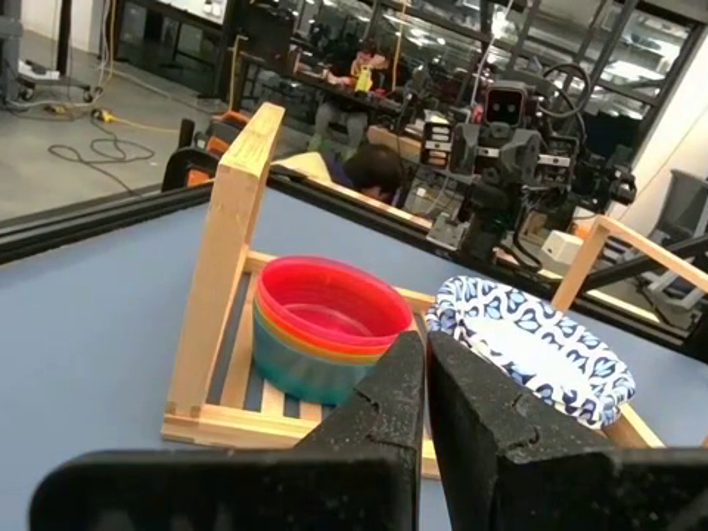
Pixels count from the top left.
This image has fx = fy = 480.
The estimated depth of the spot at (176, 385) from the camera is 26.5 centimeters.
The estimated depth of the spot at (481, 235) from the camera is 71.6 centimeters.
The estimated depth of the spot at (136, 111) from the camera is 347.6 centimeters.
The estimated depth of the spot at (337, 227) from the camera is 69.3 centimeters.
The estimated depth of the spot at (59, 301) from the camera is 34.0 centimeters.
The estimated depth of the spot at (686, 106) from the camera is 390.5 centimeters.
